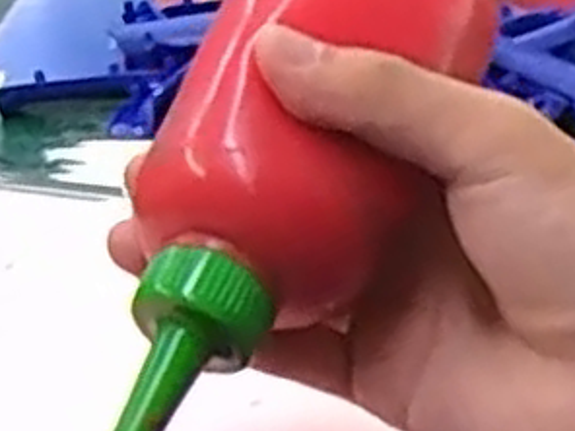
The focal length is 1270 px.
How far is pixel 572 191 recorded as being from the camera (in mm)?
277

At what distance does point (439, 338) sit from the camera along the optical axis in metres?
0.32

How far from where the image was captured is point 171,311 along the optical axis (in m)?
0.27

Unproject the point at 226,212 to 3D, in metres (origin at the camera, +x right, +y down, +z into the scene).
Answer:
(-0.014, -0.001, 0.280)

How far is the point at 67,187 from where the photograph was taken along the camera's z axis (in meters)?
0.57

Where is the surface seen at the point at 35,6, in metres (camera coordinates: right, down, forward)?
(-0.163, -0.136, 0.810)

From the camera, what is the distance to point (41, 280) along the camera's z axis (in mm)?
487

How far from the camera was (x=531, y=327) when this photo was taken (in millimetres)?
282

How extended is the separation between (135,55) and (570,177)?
441 mm

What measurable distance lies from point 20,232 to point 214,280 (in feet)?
0.90

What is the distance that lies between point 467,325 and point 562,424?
0.04 metres

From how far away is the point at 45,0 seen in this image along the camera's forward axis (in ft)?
2.71

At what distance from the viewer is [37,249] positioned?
511 mm

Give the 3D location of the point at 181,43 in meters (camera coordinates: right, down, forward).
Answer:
(-0.058, -0.094, 0.692)

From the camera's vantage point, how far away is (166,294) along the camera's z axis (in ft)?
0.89
